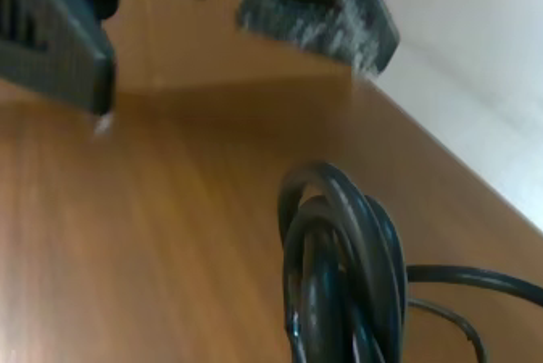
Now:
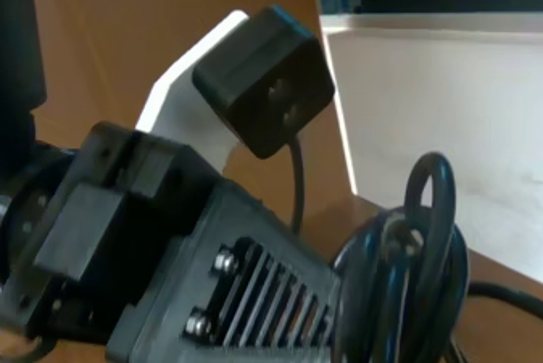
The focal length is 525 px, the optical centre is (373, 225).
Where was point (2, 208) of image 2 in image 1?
out of view
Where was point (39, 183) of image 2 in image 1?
moved
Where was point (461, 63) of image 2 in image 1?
out of view
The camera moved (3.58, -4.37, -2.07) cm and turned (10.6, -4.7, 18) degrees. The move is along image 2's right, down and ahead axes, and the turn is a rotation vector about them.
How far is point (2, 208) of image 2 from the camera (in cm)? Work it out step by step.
Same point in image 1: out of view, so can't triangulate
Depth ~ 17.0 cm
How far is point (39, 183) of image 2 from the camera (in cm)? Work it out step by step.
Same point in image 1: it moved, so can't triangulate
Depth ~ 17.6 cm
